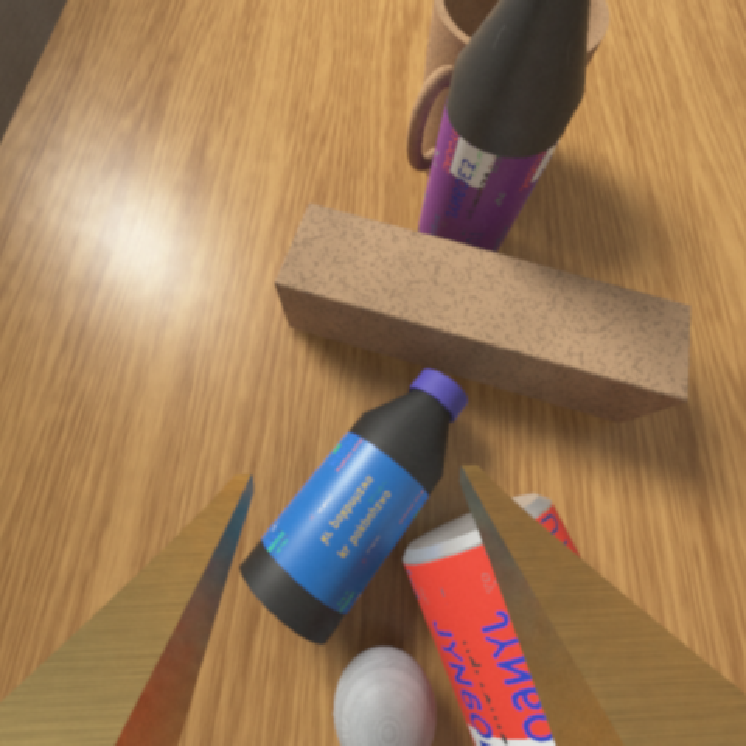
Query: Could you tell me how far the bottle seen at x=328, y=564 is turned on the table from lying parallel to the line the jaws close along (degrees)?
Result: 50°
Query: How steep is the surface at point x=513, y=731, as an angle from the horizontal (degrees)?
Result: 42°
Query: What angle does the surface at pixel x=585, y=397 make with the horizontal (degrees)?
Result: 90°
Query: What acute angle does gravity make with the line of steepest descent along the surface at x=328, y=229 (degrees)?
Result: 90°
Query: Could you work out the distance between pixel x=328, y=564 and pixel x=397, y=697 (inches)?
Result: 2 in
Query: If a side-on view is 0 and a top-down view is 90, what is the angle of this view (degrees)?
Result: 71°
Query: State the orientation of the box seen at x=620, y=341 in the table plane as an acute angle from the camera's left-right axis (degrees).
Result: 16°
